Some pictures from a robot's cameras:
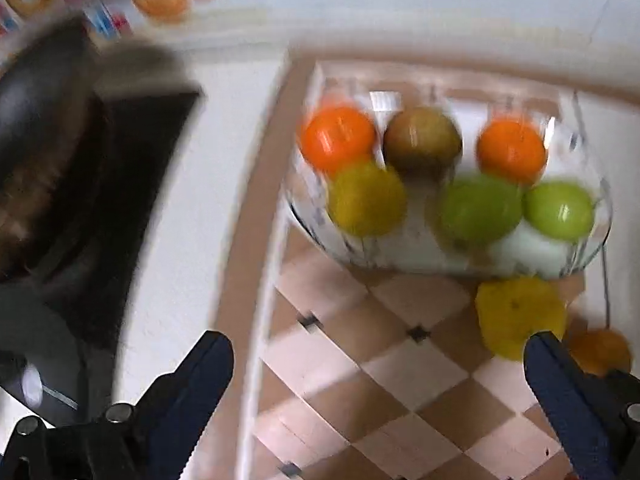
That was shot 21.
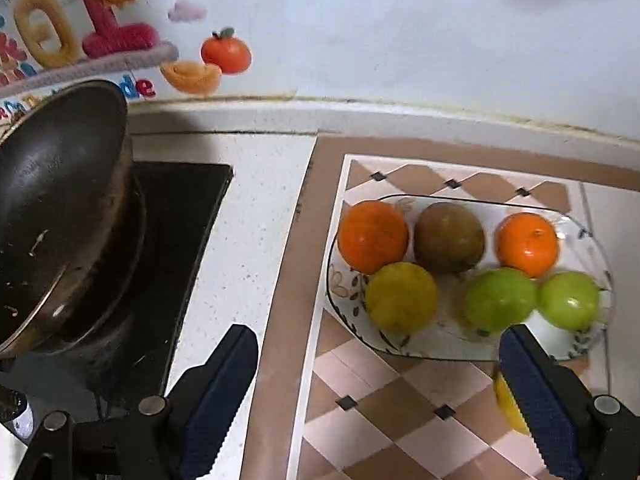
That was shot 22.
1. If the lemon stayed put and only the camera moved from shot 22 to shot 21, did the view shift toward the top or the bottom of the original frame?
the bottom
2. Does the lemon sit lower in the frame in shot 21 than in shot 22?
no
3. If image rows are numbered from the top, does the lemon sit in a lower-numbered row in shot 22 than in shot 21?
no
